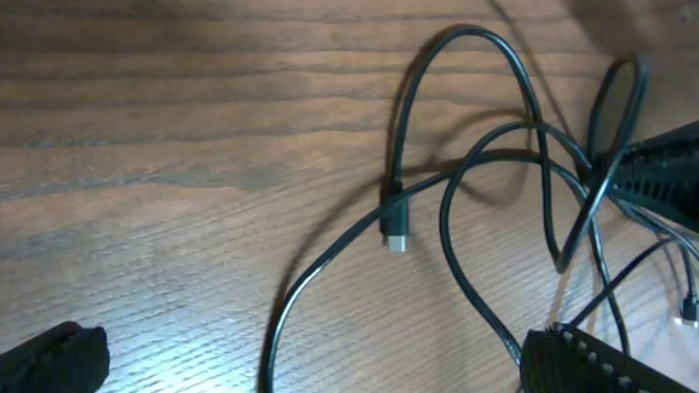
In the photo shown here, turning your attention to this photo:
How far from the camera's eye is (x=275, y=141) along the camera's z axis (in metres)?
0.19

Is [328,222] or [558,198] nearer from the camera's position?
[328,222]

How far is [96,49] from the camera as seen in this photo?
156mm

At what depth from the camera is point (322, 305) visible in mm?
208

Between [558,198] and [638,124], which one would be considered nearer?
[558,198]

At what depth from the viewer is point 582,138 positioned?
0.31 metres

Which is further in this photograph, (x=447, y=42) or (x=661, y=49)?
(x=661, y=49)

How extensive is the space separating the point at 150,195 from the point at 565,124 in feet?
0.83

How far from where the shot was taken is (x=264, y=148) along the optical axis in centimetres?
19.2

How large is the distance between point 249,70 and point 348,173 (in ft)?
0.21

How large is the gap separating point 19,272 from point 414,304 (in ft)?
0.56

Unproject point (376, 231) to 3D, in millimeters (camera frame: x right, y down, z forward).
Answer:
(12, 17, 224)

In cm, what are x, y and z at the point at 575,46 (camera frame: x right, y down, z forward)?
(14.6, -9.8, 30.7)

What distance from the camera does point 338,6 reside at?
209 millimetres

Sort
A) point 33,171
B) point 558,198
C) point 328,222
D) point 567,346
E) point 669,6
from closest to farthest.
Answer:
1. point 567,346
2. point 33,171
3. point 328,222
4. point 558,198
5. point 669,6

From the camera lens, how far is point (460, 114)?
9.93 inches

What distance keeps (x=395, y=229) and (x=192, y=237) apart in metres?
0.10

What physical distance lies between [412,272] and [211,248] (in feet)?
0.34

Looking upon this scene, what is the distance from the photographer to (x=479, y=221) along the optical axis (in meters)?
0.26

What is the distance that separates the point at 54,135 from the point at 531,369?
15.9 cm

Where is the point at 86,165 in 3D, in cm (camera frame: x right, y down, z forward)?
(-9.2, -1.1, 15.5)

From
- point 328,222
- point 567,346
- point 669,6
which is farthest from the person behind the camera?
point 669,6

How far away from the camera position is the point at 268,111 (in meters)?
0.19
